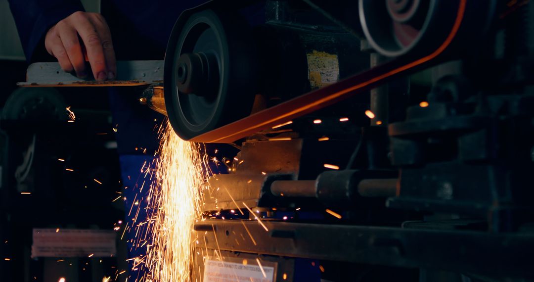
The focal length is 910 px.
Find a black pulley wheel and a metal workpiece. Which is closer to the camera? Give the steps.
Black pulley wheel: pixel (208, 71), depth ≈ 127.4 cm
Metal workpiece: pixel (70, 79), depth ≈ 149.7 cm
Depths: 127.4 < 149.7
Closer to the camera: black pulley wheel
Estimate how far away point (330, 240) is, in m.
1.124
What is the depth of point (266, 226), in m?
1.203
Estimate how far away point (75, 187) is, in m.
2.075
